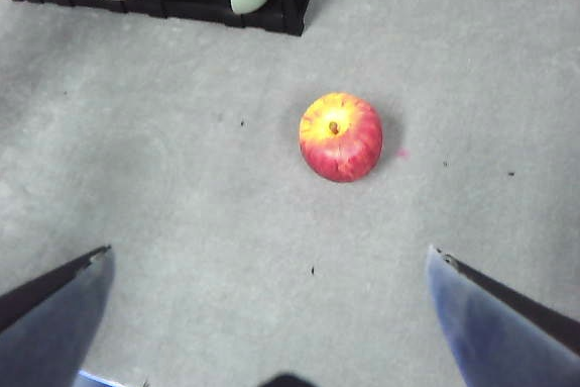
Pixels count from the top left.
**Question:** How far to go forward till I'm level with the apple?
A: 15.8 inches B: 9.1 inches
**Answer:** B

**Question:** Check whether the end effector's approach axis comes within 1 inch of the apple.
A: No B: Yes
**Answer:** A

